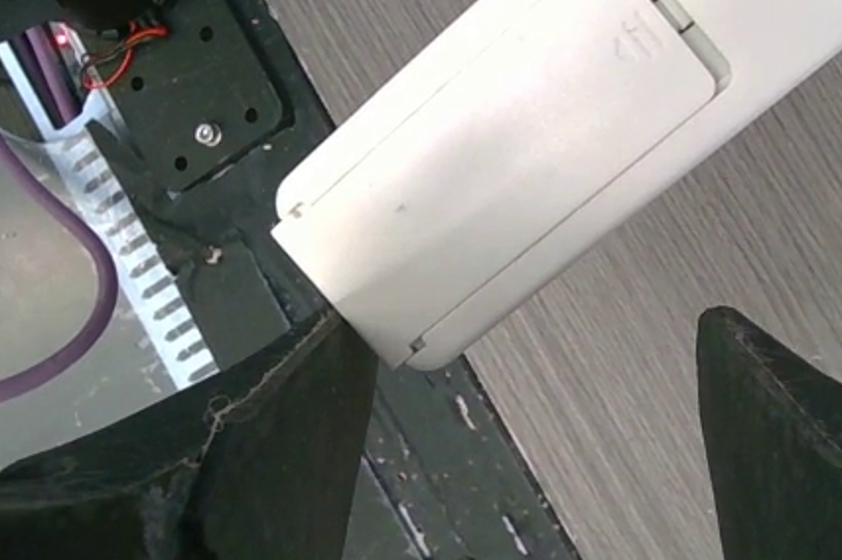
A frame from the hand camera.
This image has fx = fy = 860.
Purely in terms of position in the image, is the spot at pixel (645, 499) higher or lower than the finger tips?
lower

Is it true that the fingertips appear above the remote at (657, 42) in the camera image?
no

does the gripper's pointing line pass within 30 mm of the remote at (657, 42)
no

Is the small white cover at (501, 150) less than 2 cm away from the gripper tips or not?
no

